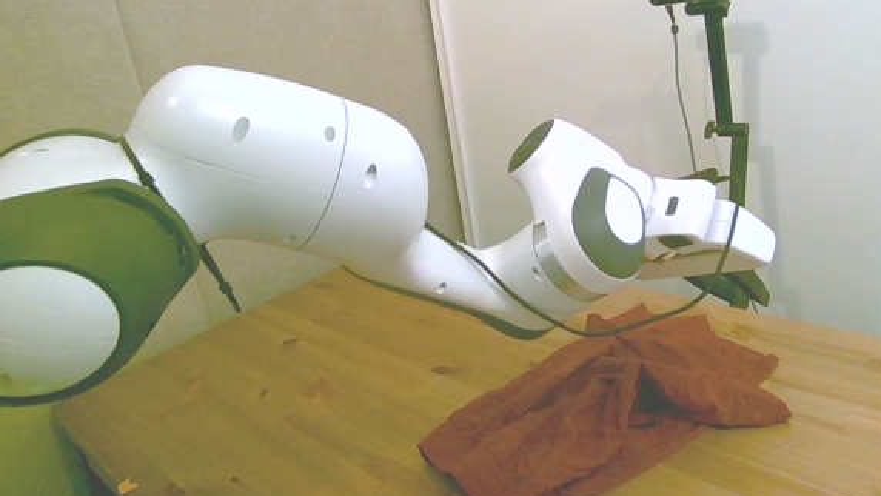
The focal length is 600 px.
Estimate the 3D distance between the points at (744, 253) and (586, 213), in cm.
16.8
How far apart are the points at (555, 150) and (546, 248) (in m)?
0.09
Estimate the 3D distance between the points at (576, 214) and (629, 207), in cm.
8.0
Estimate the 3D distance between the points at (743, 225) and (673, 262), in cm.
10.6
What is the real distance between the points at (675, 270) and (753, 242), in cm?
11.8
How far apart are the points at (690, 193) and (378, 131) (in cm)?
31.1
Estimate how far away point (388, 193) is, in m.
0.46
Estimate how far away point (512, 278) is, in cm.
56.3
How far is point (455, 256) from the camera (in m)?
0.60
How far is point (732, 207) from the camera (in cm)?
57.8
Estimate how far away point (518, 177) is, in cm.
56.9
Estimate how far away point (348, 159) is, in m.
0.43
